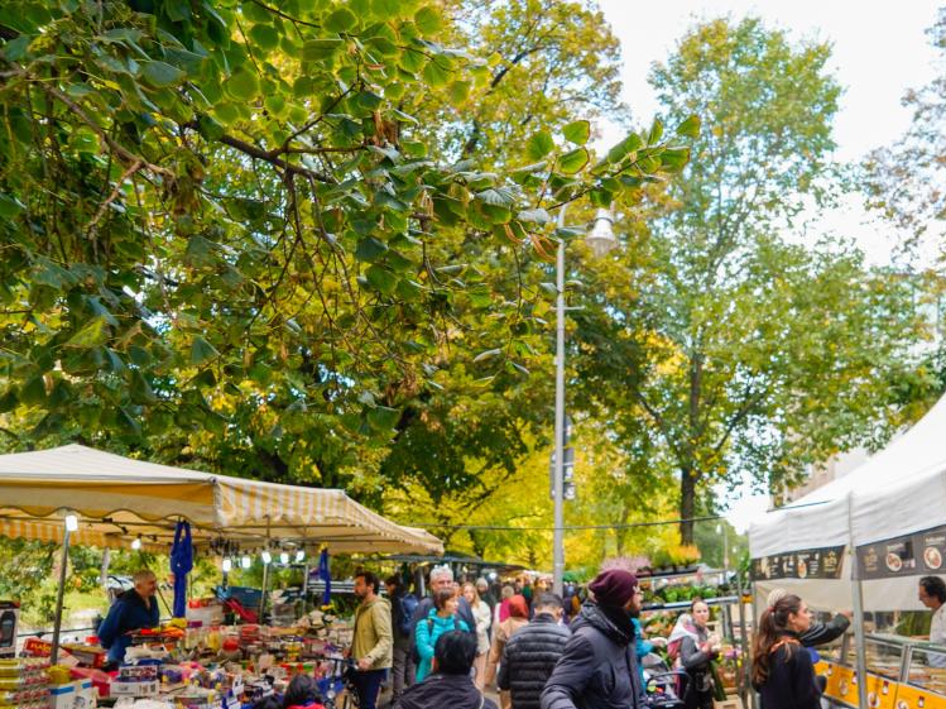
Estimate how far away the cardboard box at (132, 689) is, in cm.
717.2
